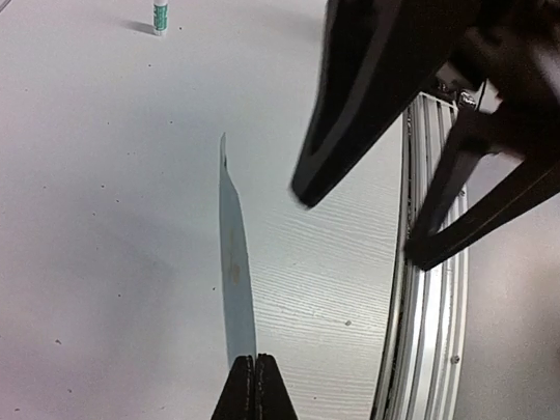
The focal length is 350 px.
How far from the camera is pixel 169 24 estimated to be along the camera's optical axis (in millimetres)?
469

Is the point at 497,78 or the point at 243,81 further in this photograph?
the point at 243,81

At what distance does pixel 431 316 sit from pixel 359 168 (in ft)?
0.72

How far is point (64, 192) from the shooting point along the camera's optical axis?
35.2cm

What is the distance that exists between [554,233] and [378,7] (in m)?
0.70

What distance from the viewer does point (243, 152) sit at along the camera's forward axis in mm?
430

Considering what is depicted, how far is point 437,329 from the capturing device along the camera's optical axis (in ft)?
1.35

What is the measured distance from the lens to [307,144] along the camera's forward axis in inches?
4.76

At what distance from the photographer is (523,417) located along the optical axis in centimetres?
40.6

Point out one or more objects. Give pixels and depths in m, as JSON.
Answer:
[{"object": "green label", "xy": [160, 8], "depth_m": 0.408}, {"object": "aluminium rail", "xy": [423, 287], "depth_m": 0.425}]

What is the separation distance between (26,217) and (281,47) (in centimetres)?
43.3

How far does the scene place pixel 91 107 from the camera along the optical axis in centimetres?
39.3

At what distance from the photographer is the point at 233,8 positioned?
1.681ft

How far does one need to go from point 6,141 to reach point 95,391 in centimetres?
32.1

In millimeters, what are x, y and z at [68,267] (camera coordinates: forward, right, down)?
(330, -226, 65)

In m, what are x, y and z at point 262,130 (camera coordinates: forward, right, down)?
(0.448, -0.022, -0.103)

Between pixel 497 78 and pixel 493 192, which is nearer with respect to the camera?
pixel 497 78
